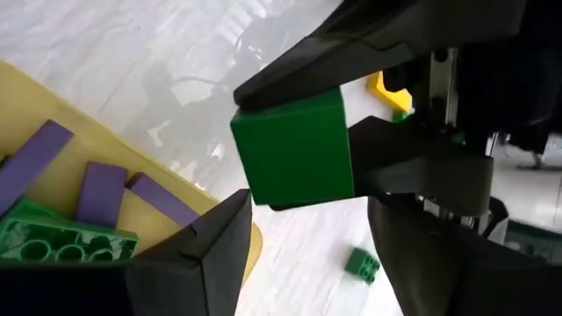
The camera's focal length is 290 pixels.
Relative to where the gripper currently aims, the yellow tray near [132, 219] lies 5 in to the left and 2 in down.
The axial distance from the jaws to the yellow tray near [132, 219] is 3 in.
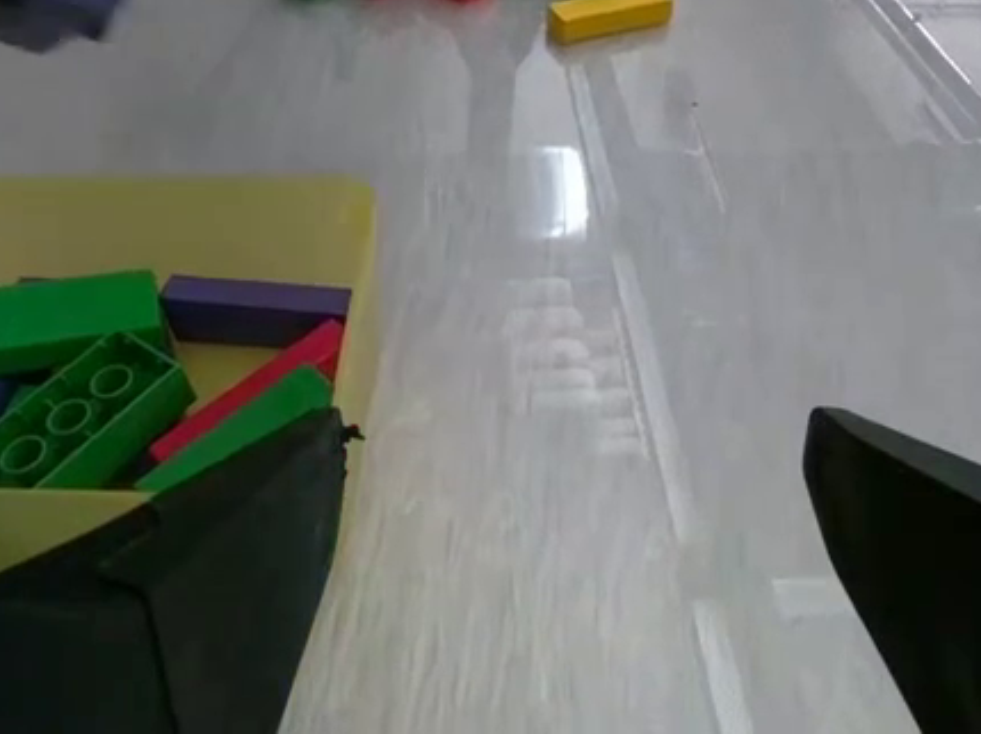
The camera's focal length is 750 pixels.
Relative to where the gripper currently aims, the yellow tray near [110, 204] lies 6 in to the left and 0 in up.
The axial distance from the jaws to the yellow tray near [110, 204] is 7 in.
